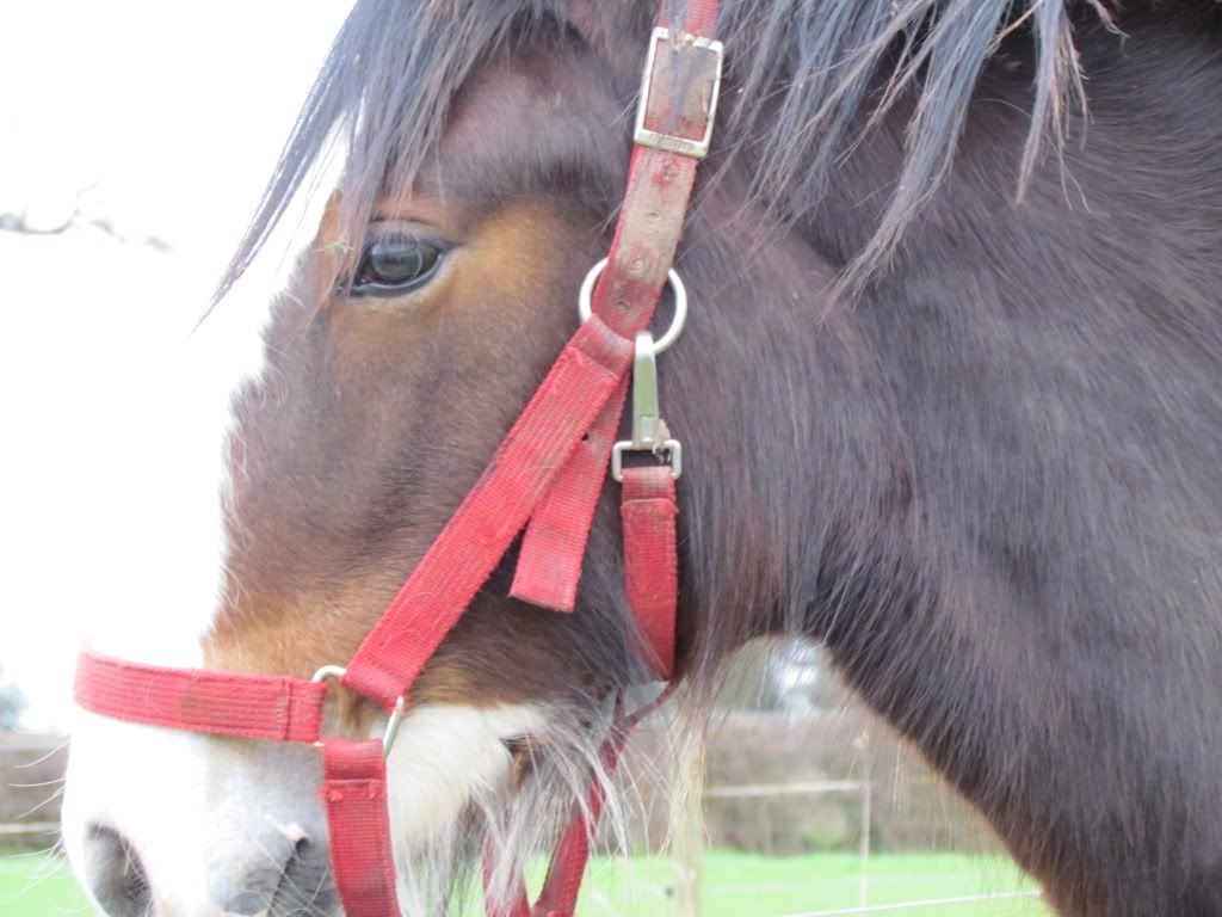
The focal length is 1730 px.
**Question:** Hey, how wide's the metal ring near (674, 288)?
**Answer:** 4.7 centimeters.

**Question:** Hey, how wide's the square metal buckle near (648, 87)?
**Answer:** 3.3 centimeters.

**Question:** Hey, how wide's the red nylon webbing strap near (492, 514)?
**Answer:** 2.6 centimeters.

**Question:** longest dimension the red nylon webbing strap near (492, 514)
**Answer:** 18.7 centimeters.

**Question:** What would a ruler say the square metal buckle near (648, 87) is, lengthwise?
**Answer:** 5.2 centimeters.

